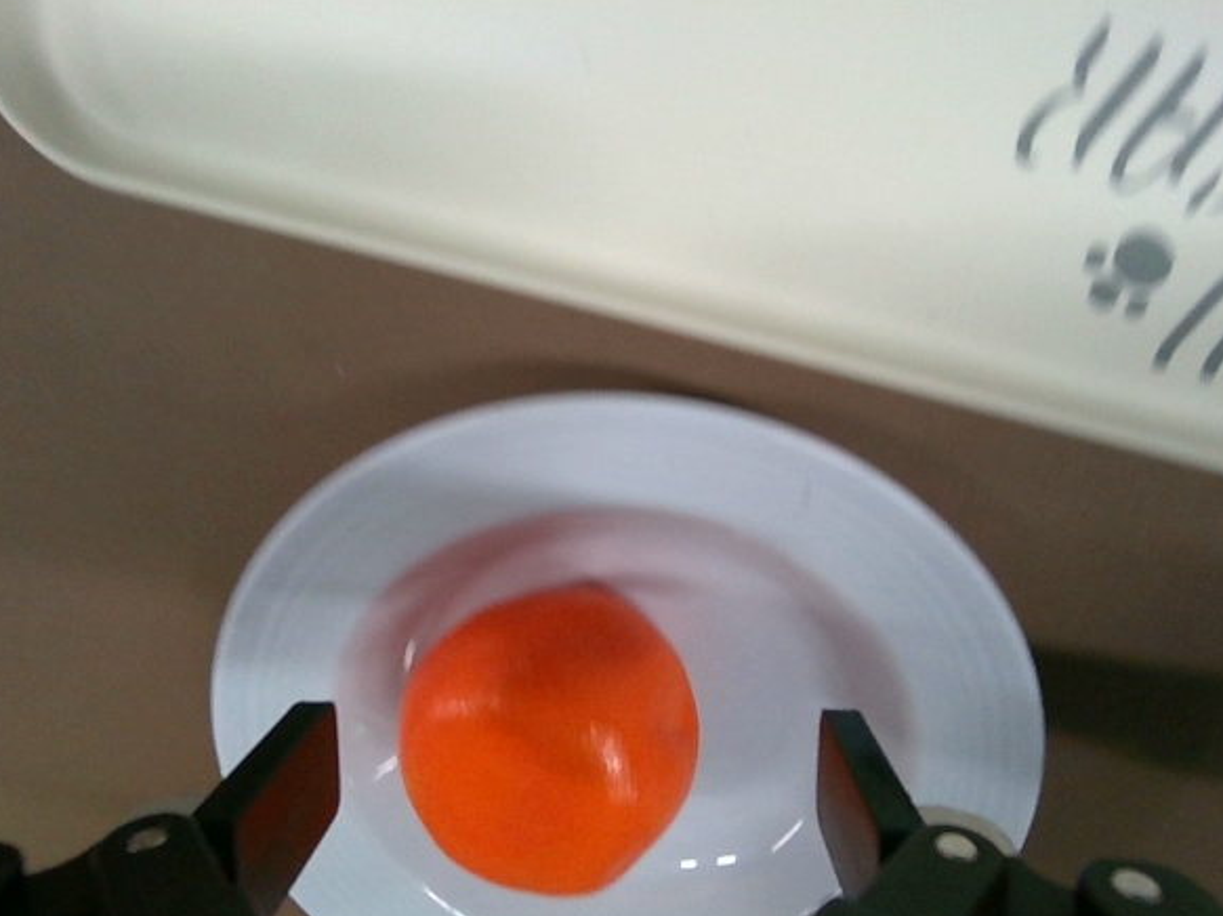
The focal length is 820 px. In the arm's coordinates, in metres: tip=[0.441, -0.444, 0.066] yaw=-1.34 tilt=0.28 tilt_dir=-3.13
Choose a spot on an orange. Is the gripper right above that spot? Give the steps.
Orange: pixel (551, 715)
Going straight down, the gripper lands at: (604, 604)
Offset right in the image ~ -0.011 m
Offset up in the image ~ -0.016 m
Image right, in the arm's axes = (cos(yaw), sin(yaw)) = (cos(-1.34), sin(-1.34)) = (0.229, -0.973)
Image up, in the arm's axes = (-sin(yaw), cos(yaw)) = (0.973, 0.229)
Move = offset right * image right + offset up * image up = -0.011 * (0.229, -0.973) + (-0.016) * (0.973, 0.229) = (-0.018, 0.007) m
Target = tip + move = (0.441, -0.444) + (-0.018, 0.007) = (0.423, -0.437) m
Distance to move = sqrt((-0.018)**2 + 0.007**2) = 0.019 m
Lined up (within 0.02 m)? 0.019 < 0.02, so yes
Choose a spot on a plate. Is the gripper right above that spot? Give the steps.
Plate: pixel (807, 589)
Going straight down, the gripper lands at: (604, 604)
Offset right in the image ~ 0.054 m
Offset up in the image ~ 0.003 m
Image right, in the arm's axes = (cos(yaw), sin(yaw)) = (cos(-1.34), sin(-1.34)) = (0.229, -0.973)
Image up, in the arm's axes = (-sin(yaw), cos(yaw)) = (0.973, 0.229)
Move = offset right * image right + offset up * image up = 0.054 * (0.229, -0.973) + 0.003 * (0.973, 0.229) = (0.015, -0.052) m
Target = tip + move = (0.441, -0.444) + (0.015, -0.052) = (0.456, -0.496) m
Distance to move = sqrt(0.015**2 + (-0.052)**2) = 0.054 m
Lined up (within 0.02 m)? 0.054 >= 0.02, so no
